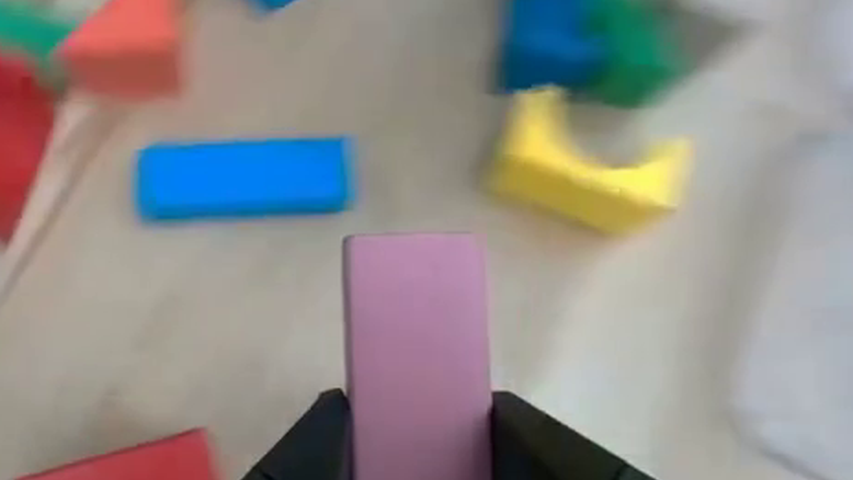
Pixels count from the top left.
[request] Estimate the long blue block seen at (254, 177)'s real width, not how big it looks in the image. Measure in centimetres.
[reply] 2.7cm.
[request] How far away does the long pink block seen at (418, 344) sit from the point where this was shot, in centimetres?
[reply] 9.7cm.
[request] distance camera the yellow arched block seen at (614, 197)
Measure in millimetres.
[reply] 211mm.
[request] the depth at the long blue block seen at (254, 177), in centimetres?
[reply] 21.1cm.
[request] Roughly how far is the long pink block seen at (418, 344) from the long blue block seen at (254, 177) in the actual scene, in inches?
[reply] 5.3in.
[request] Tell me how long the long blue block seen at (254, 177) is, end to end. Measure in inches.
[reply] 2.9in.
